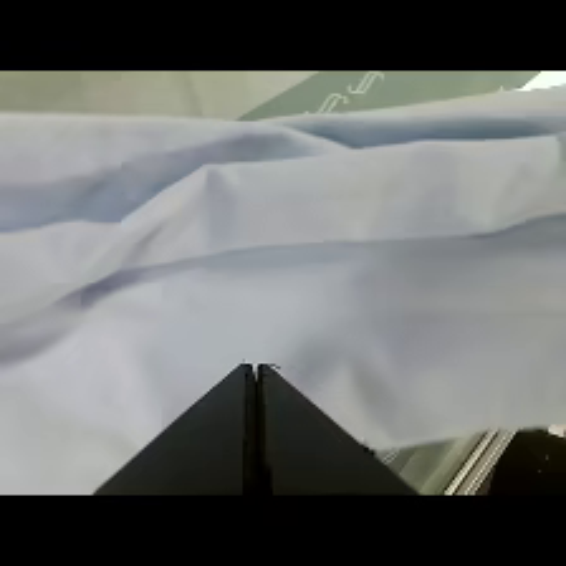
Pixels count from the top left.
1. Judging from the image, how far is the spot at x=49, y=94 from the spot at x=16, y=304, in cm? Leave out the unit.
8.2
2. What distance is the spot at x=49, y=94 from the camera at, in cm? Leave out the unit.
23.4
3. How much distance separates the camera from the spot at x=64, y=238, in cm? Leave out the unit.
24.5
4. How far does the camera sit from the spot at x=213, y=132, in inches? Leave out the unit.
11.0
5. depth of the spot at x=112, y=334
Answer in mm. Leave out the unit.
266
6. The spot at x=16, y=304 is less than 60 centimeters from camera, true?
Yes.
